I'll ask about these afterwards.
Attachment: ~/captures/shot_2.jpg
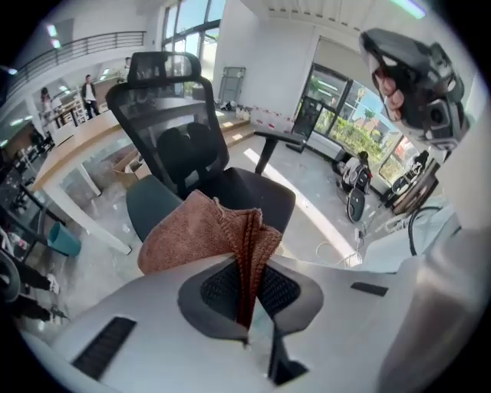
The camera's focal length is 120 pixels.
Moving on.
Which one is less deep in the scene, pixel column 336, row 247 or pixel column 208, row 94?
Pixel column 208, row 94

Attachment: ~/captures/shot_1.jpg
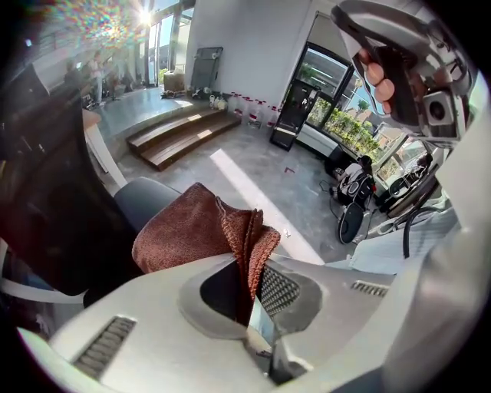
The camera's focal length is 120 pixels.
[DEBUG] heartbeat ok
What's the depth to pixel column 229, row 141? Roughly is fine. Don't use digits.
One hundred sixty-six centimetres

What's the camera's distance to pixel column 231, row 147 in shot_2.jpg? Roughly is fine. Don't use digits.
One hundred eighty-nine centimetres

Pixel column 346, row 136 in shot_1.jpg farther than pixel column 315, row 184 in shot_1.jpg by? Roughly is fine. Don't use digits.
Fifty-two centimetres

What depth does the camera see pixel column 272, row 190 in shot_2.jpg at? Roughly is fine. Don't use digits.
Sixty-two centimetres

